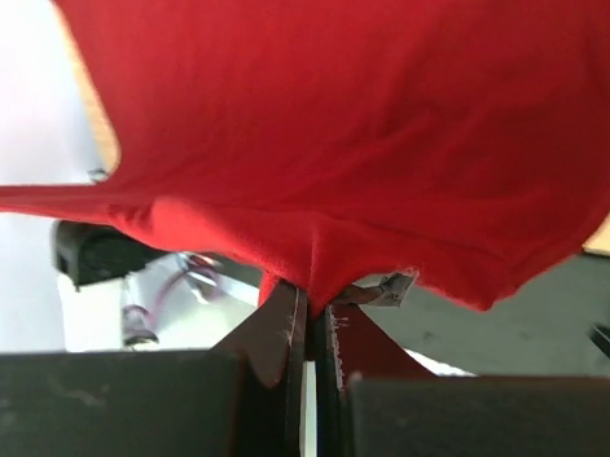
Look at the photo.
Where along the depth axis is the surface at 157,324, counting from the camera? No need to be exact. 86 cm
Determine whether the surface at 364,316 is located at a distance greater than 20 cm from the camera. Return a boolean. False
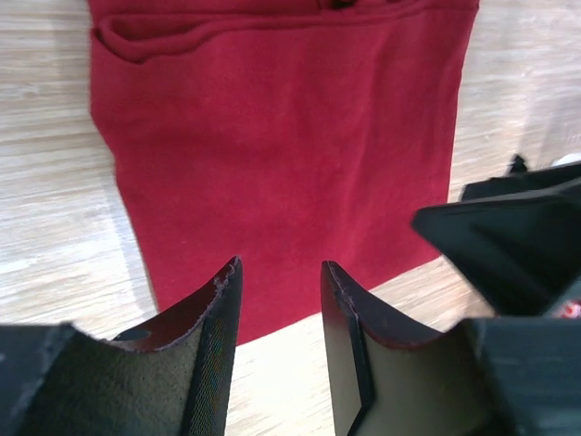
Where along the depth axis is the surface at 283,263, counting from the camera? No need to be exact. 25 cm
Determine whether the surface at 209,45 is located at a distance greater than 30 cm from the camera. Return a boolean. False
